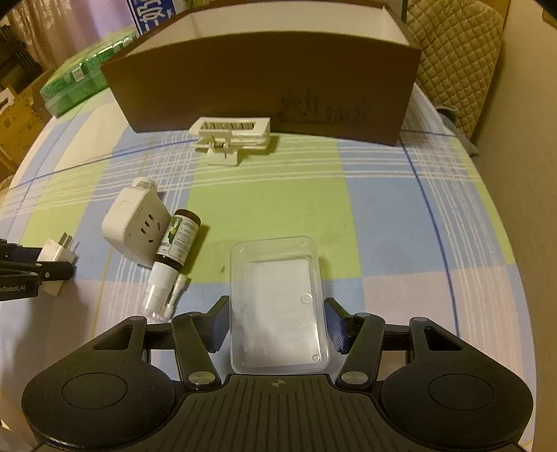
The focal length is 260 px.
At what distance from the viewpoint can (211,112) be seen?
0.797 feet

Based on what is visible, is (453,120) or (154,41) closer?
(154,41)

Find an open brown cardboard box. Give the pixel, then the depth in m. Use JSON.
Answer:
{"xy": [264, 80], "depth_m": 0.199}

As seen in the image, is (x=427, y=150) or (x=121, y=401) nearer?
(x=121, y=401)

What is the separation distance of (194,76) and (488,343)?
1.108 ft

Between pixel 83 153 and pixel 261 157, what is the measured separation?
28.2 centimetres

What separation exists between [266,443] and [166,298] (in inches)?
6.11

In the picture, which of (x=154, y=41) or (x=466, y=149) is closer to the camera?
(x=154, y=41)

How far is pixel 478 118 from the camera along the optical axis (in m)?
0.526

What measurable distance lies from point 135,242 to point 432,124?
326 millimetres

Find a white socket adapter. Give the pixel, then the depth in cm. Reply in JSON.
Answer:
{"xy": [136, 222], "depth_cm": 15.6}

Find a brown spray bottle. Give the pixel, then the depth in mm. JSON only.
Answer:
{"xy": [175, 243], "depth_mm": 176}

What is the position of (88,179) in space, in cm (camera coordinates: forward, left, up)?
(26.1, 24.0, 7.9)

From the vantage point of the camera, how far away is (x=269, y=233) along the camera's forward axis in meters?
0.198

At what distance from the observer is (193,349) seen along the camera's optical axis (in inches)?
2.79

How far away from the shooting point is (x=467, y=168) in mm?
214

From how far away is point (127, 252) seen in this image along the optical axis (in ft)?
0.545

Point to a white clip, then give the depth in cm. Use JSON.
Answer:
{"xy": [233, 136], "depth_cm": 22.3}

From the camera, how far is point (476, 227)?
0.181m

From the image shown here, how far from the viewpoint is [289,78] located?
0.631 ft

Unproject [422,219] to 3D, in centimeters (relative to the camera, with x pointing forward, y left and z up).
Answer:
(19.1, -12.0, 1.8)

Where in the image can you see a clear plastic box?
(278,298)
